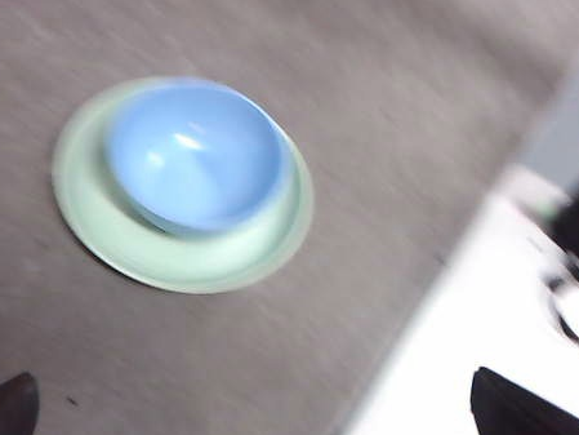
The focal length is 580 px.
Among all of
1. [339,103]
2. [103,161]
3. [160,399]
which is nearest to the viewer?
[160,399]

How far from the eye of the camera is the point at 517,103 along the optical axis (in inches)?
25.67

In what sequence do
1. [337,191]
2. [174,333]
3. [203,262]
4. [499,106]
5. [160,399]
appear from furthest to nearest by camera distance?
[499,106]
[337,191]
[203,262]
[174,333]
[160,399]

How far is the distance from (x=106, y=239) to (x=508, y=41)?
519 millimetres

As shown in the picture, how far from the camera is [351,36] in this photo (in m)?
0.645

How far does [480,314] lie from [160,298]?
0.871 feet

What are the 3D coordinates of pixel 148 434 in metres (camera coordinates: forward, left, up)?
(0.385, 0.095, -0.146)

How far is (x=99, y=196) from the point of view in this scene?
0.462m

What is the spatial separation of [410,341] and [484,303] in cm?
8.1

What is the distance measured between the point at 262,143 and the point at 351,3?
0.273 meters

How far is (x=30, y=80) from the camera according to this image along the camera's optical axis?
0.516m

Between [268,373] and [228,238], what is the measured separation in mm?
113

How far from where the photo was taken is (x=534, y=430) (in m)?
0.097

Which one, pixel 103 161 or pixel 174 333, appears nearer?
pixel 174 333

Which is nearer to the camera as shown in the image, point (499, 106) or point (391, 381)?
point (391, 381)

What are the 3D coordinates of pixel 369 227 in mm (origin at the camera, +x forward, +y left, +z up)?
(521, -70, -9)

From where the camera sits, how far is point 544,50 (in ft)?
2.332

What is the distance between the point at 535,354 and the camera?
0.491m

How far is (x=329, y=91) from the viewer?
59.7 centimetres

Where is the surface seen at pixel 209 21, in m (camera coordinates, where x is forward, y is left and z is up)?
(0.608, 0.082, 0.201)

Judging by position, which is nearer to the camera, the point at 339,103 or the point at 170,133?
the point at 170,133

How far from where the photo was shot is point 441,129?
0.605 meters

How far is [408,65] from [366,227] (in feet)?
0.719
